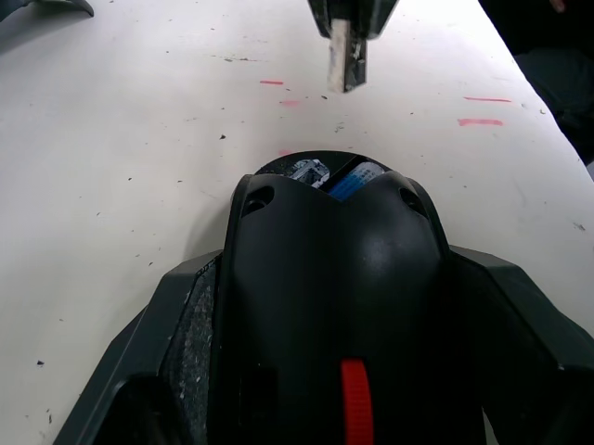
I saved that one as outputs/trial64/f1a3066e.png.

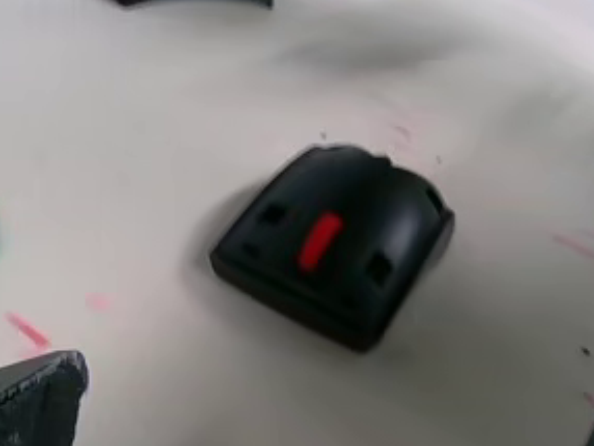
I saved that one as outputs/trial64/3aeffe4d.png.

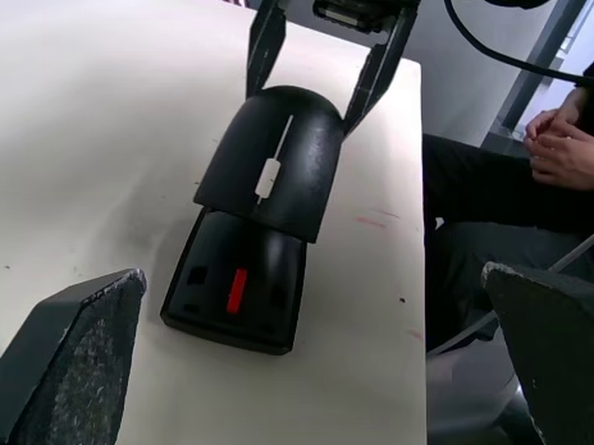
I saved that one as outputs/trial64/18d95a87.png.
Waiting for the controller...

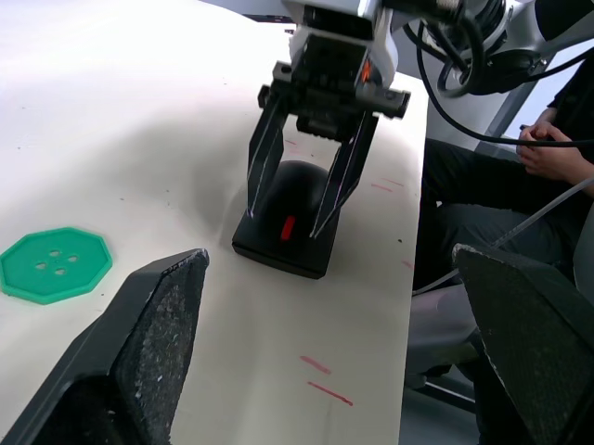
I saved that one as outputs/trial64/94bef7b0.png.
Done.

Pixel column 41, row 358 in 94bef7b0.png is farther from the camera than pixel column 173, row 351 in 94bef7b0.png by 7.0 cm.
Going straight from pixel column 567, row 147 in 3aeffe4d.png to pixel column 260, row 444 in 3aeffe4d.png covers 29.1 cm.
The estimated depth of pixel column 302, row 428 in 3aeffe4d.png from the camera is 20.8 cm.
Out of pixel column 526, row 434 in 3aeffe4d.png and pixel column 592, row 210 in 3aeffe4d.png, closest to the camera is pixel column 526, row 434 in 3aeffe4d.png.
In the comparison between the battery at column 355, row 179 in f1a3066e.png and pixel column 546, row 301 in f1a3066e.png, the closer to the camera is pixel column 546, row 301 in f1a3066e.png.
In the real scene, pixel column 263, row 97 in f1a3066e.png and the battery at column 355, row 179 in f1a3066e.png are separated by 8.4 cm, point to point.
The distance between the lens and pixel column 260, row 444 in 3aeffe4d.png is 19.9 cm.
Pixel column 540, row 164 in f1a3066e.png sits 15.1 cm from the camera.
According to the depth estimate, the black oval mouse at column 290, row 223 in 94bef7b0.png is 23.3 cm from the camera.
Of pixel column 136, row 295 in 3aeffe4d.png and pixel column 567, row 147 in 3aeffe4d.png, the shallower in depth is pixel column 136, row 295 in 3aeffe4d.png.
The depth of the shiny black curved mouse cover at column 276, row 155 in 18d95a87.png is 22.5 cm.
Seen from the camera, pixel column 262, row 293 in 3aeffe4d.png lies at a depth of 24.4 cm.
